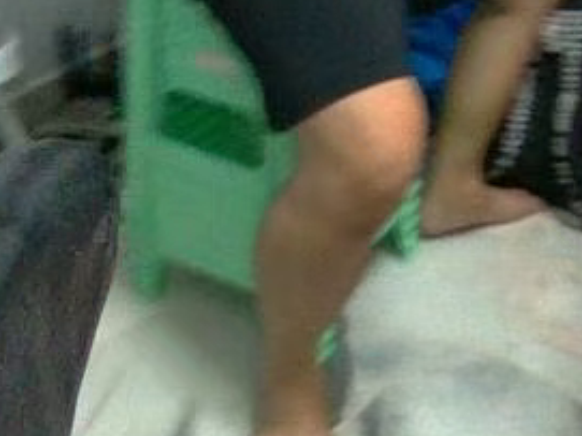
Identify whichever of the point at (269, 114) and the point at (183, 108) lies farther from the camera.
A. the point at (183, 108)
B. the point at (269, 114)
A

Estimate how far from the lens the point at (273, 346) is.
A. 0.509 m
B. 0.989 m
B

If you stretched a string from the point at (28, 164) straight to the point at (185, 99), how long would it be?
A. 0.673 m
B. 1.048 m
B

What's the distance to the point at (185, 99) from the camera position?
A. 1.783 m
B. 1.121 m
B

Of the point at (1, 342) and the point at (537, 299), which has the smaller depth?
A. the point at (1, 342)
B. the point at (537, 299)
A

